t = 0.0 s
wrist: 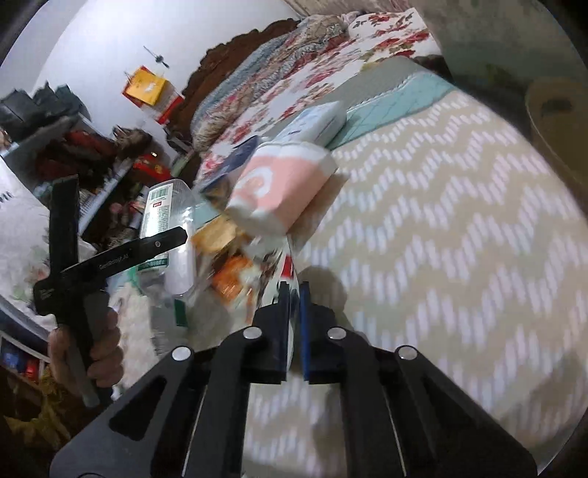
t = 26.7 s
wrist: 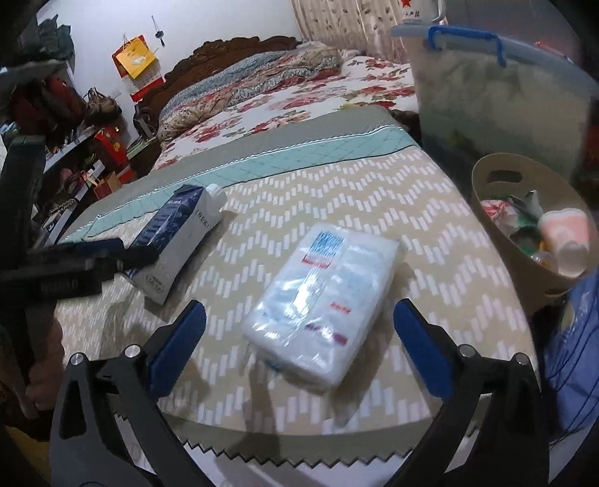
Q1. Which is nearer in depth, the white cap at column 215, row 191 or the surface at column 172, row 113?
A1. The white cap at column 215, row 191

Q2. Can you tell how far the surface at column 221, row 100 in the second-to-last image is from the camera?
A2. ~154.2cm

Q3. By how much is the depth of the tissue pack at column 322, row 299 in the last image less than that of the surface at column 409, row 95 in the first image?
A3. 8.5cm

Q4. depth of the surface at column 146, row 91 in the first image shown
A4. ~155.3cm

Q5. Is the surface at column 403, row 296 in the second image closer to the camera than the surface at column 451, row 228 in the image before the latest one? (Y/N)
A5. N

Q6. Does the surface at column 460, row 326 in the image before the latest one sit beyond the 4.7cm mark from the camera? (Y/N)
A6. Y

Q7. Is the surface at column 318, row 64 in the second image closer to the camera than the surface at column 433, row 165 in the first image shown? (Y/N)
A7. N

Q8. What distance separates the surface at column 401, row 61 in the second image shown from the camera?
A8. ~98.0cm

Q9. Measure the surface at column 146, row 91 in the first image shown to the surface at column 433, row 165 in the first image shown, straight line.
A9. ~253.6cm

